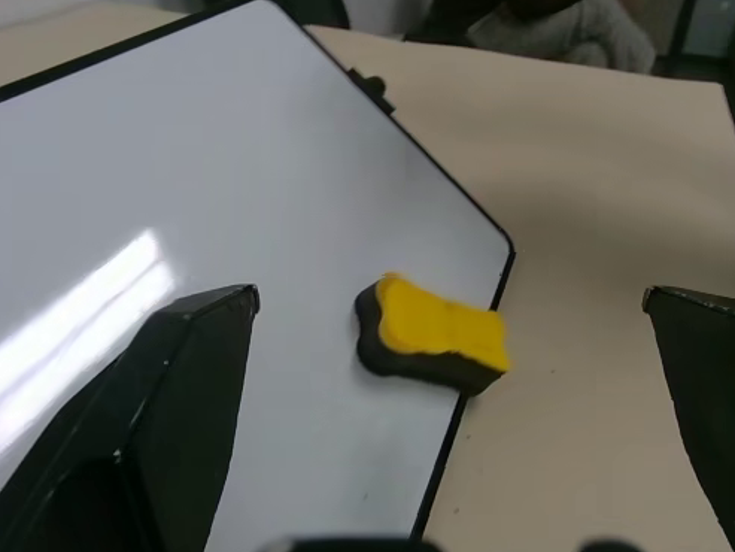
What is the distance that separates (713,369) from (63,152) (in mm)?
182

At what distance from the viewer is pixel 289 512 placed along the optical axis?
17.5 centimetres

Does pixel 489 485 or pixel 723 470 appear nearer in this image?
pixel 723 470

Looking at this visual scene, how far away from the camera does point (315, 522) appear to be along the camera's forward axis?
7.02 inches

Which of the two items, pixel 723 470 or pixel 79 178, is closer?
pixel 723 470

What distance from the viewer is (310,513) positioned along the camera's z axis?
0.18 m

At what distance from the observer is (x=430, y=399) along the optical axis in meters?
0.23

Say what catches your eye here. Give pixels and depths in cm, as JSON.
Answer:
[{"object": "yellow block", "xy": [433, 331], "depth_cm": 22.9}]

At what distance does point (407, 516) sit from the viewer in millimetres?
200

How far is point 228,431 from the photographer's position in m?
0.09

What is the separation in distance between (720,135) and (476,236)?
1.114 feet

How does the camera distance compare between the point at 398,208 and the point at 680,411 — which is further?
the point at 398,208

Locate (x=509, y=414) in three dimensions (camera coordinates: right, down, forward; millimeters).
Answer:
(61, 59, 249)

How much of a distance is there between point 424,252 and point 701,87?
492 mm

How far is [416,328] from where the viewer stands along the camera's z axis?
22.5 cm

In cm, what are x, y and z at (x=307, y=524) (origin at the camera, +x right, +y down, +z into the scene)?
(-1.7, 7.3, 17.7)

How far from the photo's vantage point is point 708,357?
81mm
